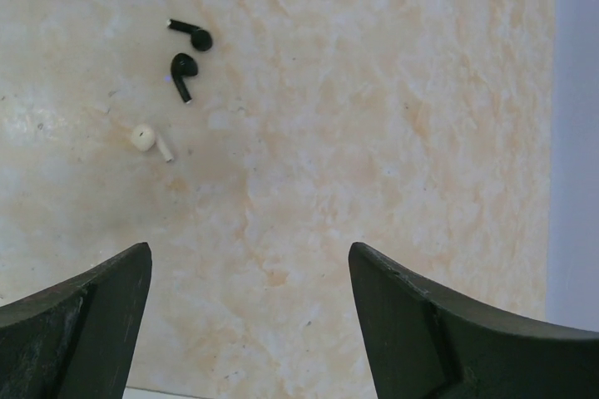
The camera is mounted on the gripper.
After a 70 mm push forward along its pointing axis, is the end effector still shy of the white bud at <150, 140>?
Yep

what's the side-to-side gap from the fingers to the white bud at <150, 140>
It comes to 68 mm left.

